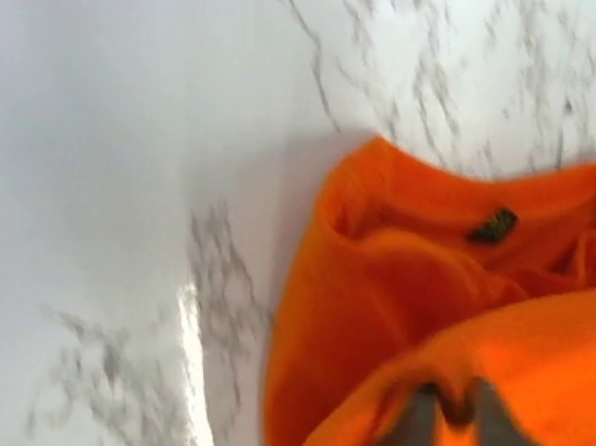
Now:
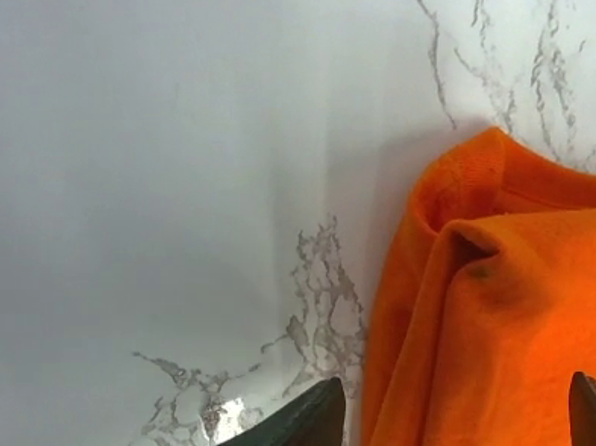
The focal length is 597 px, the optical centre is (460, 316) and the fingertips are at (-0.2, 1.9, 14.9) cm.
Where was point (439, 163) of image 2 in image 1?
[338, 172]
